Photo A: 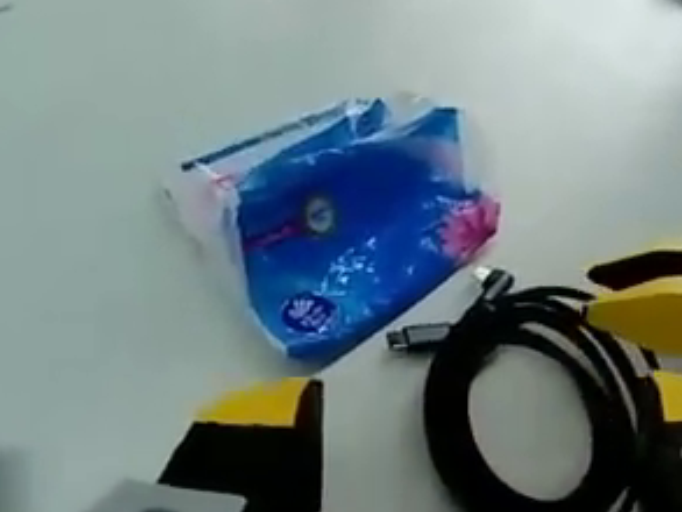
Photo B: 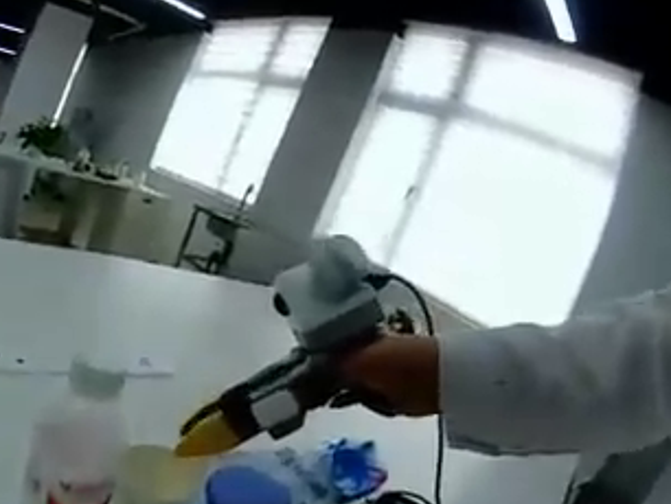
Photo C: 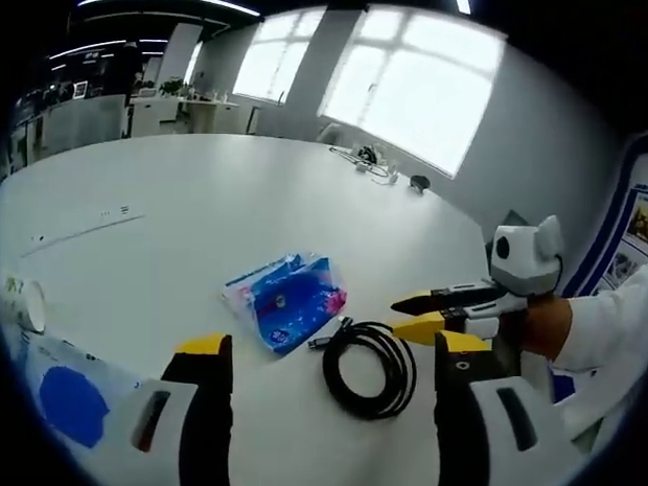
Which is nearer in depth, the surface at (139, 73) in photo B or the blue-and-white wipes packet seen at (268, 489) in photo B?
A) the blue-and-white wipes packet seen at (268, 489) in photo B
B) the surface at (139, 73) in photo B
A)

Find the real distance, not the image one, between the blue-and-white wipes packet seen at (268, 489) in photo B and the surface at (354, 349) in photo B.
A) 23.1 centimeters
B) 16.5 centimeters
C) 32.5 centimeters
A)

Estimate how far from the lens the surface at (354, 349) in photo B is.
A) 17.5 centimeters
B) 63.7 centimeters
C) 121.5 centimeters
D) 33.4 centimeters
D)

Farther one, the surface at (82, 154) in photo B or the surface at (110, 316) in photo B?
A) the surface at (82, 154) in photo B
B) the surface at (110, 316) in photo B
A)

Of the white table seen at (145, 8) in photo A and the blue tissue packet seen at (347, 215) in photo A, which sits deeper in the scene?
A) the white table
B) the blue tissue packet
A)

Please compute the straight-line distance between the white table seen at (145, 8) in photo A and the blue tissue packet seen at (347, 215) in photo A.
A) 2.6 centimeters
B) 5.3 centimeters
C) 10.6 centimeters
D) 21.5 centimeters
D)

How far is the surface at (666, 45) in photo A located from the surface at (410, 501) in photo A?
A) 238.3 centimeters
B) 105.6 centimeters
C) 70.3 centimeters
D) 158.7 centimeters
C)

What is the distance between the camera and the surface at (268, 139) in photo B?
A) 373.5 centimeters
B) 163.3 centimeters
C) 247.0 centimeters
A)

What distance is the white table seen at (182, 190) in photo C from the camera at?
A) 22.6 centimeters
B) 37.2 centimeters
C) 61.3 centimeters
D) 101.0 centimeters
B)

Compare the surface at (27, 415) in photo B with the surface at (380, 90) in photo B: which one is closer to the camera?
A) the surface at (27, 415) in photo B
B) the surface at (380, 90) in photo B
A)

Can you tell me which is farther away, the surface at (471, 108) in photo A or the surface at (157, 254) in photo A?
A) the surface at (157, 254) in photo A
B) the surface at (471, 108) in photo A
B)

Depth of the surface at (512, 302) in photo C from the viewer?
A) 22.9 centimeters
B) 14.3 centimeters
B)

